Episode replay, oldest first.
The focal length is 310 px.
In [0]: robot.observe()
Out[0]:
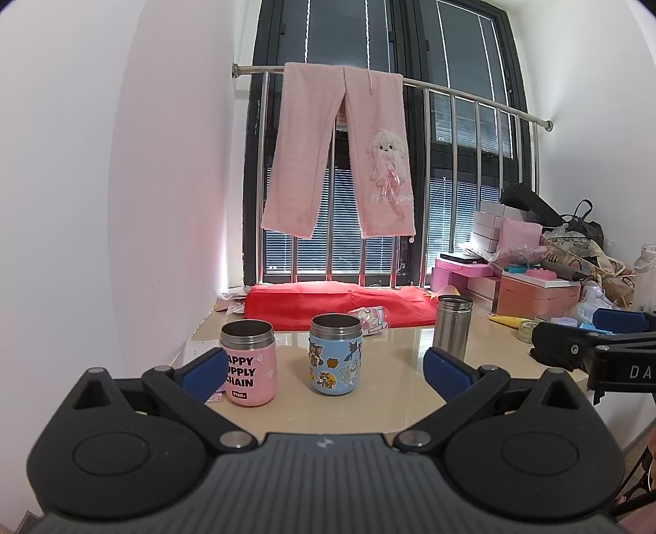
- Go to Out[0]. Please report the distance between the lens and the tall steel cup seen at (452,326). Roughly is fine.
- approx. 47 cm
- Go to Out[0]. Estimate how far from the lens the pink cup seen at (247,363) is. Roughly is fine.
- approx. 39 cm
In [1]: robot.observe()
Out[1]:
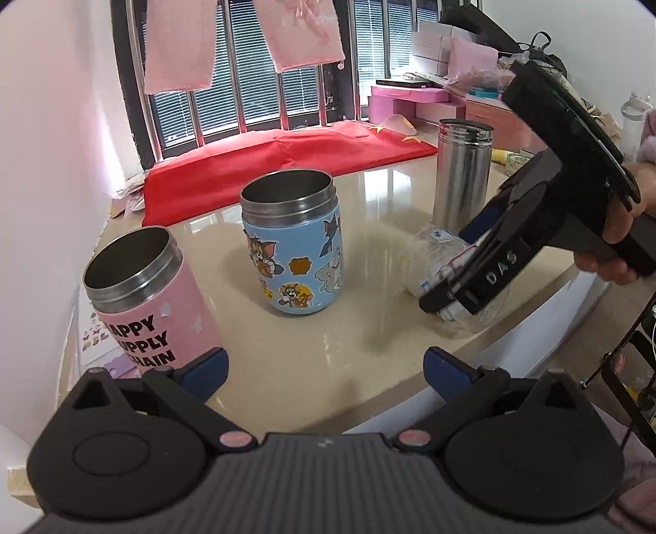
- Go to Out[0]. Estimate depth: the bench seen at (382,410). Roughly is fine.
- approx. 41 cm
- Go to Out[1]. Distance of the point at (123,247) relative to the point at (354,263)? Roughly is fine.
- approx. 23 cm
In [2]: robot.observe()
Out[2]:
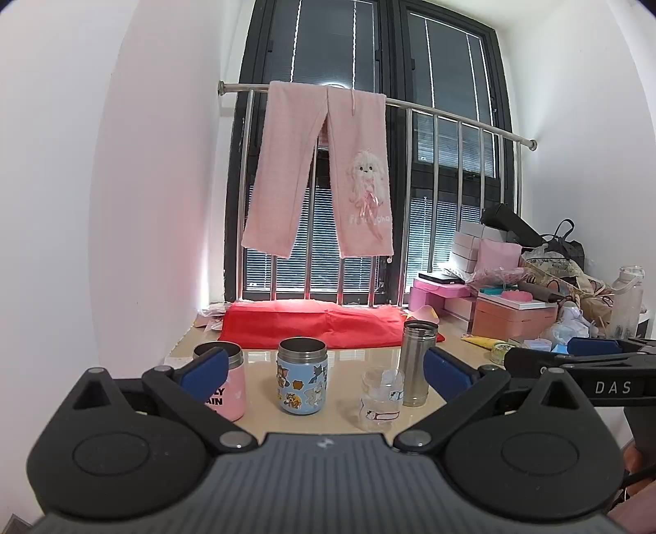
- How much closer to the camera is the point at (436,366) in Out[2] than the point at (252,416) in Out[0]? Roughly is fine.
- 27 cm
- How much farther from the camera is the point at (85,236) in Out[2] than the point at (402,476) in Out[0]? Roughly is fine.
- 26 cm
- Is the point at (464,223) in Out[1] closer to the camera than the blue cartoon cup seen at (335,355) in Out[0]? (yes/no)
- yes
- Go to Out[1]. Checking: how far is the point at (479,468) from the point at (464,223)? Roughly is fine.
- approx. 32 cm
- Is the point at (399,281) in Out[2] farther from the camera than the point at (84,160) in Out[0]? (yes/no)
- yes
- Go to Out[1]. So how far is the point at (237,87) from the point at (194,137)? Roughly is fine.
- approx. 19 cm
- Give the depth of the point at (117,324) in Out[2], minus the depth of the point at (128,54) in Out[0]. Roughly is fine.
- 13 cm
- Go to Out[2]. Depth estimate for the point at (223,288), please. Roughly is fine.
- approx. 120 cm
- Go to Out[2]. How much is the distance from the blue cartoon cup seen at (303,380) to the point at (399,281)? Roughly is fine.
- approx. 89 cm
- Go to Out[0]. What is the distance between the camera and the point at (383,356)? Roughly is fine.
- approx. 60 cm
